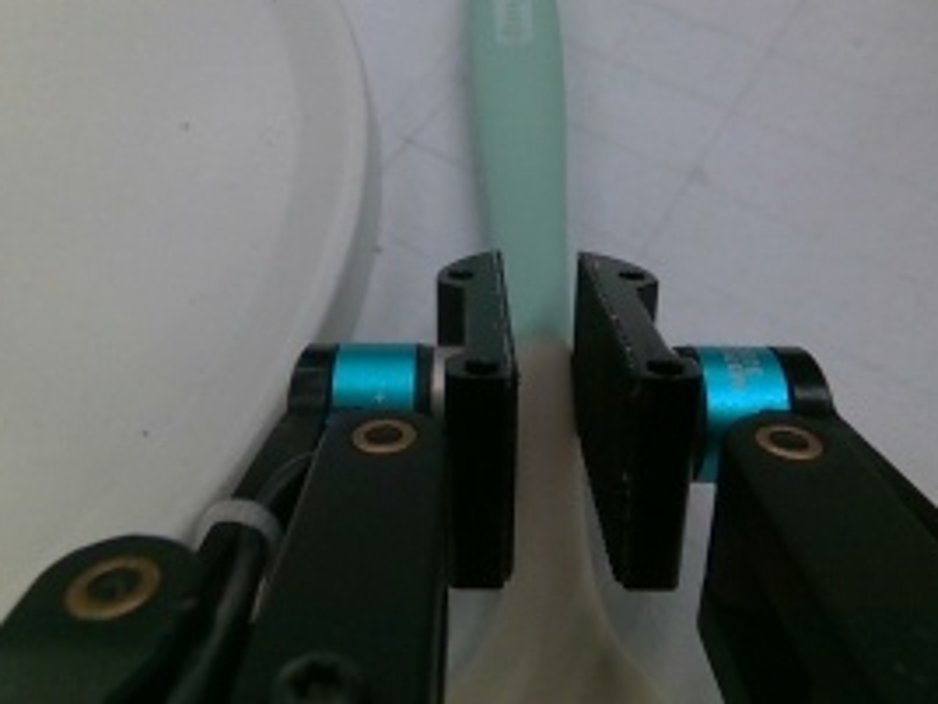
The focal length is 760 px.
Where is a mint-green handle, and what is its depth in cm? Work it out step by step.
Pixel: (519, 89)
Opposite edges: (471, 128), (566, 124)
Size in the image = √((566 − 471)² + (128 − 124)²) = 95 px
Real size ≈ 1.6 cm
Depth = focal length × real size / size in the image = 760 × 1.6 / 95 = 12.8 cm
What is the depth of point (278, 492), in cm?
6.8
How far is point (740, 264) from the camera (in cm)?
12.9
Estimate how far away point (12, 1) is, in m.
0.152
